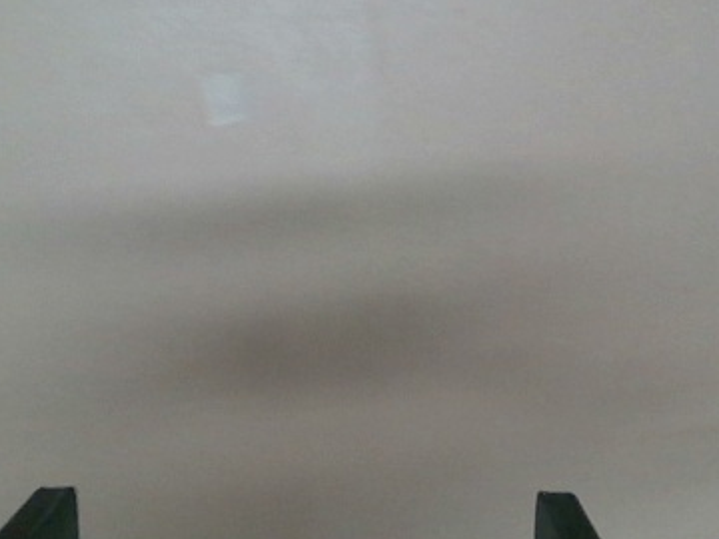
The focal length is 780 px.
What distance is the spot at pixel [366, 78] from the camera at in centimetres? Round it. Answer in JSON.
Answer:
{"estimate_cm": 47}
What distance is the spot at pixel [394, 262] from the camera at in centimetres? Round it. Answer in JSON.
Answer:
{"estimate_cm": 50}
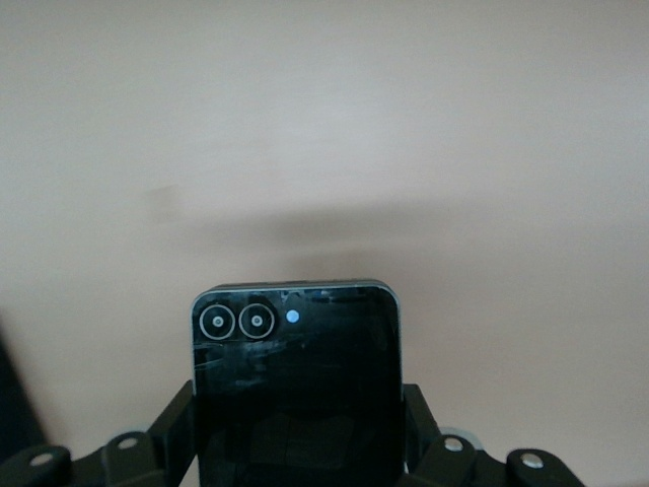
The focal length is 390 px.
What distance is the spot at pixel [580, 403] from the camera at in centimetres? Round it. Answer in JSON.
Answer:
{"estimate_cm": 37}
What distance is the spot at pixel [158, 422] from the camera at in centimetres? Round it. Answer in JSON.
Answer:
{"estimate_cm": 12}
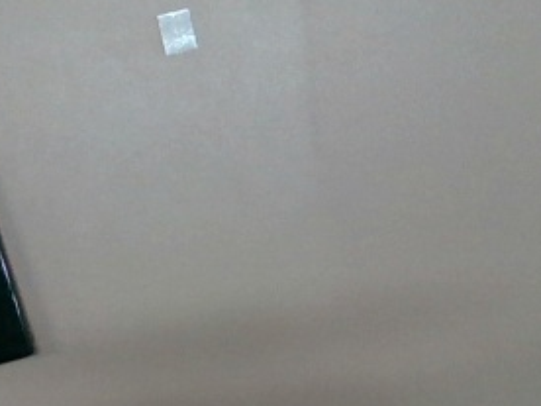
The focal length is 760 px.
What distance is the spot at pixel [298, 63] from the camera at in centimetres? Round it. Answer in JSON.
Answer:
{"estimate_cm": 57}
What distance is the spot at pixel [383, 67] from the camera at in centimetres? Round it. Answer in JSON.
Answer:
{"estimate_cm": 58}
